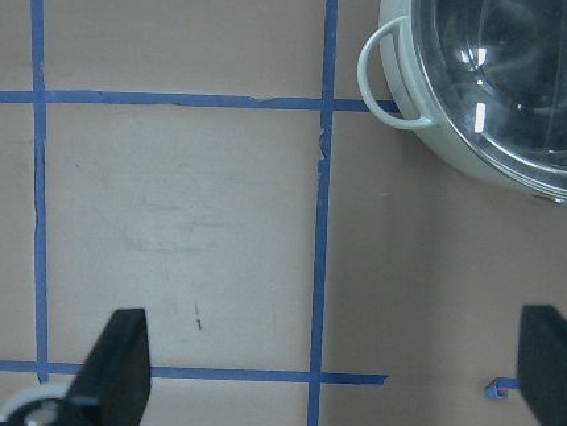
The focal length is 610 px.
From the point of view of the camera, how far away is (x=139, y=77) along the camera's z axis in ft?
1.620

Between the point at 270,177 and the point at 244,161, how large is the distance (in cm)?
2.5

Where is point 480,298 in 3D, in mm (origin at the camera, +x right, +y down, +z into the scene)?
(165, 71, 515)

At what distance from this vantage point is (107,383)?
0.114 meters

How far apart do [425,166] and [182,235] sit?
0.686 ft

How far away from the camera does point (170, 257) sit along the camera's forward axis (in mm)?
512

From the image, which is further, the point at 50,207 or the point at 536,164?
the point at 50,207

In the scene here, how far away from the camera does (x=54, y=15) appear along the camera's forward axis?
0.488 metres

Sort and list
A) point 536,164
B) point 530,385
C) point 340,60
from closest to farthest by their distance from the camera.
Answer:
point 530,385 < point 536,164 < point 340,60

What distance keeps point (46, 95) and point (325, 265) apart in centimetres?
26.9

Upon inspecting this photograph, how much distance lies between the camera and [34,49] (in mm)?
492

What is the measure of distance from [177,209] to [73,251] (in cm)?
9.4

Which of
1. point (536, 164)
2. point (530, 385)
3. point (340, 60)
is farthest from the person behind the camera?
point (340, 60)

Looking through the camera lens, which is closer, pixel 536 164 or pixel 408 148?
pixel 536 164

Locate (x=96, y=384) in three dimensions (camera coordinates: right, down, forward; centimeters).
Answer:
(-3.4, 3.1, 11.3)

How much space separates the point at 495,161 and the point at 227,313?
0.255 meters

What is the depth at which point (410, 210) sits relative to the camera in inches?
19.95

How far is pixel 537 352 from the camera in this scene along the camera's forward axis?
136 mm

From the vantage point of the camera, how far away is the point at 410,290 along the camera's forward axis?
0.514 meters

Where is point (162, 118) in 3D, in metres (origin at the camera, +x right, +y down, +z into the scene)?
(-0.099, -0.078, 0.498)

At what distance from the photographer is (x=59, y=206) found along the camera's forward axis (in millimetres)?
507

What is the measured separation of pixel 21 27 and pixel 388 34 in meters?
0.298

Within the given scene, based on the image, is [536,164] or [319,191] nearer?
[536,164]
